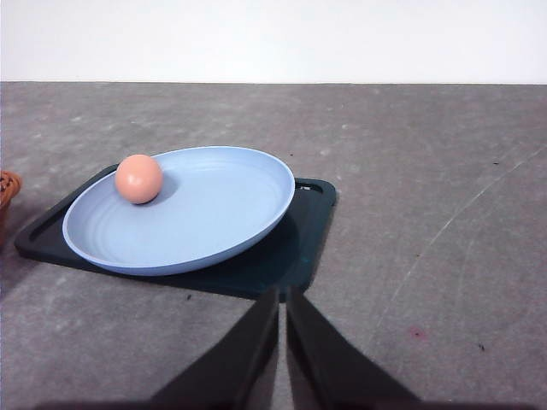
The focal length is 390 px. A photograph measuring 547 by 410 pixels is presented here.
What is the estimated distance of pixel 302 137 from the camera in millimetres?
508

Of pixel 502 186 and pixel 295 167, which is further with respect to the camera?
pixel 295 167

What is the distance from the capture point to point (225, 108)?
62.0cm

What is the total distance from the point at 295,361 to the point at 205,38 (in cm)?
71.4

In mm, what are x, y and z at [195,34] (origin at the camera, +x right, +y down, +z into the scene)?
(-156, -308, 706)

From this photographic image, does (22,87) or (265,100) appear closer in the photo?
(265,100)

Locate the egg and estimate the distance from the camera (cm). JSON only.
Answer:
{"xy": [138, 178], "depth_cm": 35.9}

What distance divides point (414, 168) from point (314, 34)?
1.175ft

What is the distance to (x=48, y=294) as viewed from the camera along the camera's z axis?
0.295 m

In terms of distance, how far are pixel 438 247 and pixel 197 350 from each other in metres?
0.201

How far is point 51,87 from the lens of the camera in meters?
0.785

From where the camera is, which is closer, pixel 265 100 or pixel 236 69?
pixel 265 100

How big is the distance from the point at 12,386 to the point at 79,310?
6.1 centimetres

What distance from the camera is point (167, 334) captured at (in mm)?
257

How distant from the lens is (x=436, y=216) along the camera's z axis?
34.7 cm

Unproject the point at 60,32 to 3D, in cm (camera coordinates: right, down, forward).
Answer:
(-43.3, -33.8, 76.1)

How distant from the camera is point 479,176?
1.312ft

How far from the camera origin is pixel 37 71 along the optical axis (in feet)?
2.689
